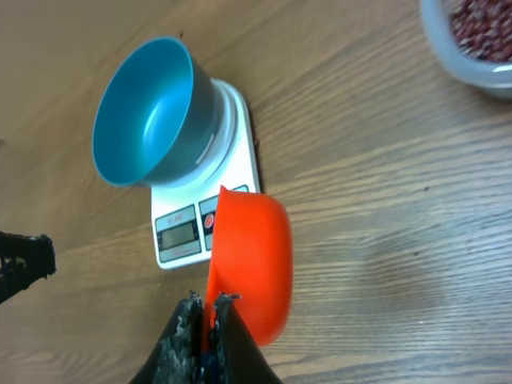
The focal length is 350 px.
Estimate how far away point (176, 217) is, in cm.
40.8
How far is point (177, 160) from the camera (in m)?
0.336
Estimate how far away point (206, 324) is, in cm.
8.2
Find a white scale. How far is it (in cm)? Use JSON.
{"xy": [186, 198], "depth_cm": 40.2}
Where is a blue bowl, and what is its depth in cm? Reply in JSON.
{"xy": [157, 122], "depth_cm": 44.2}
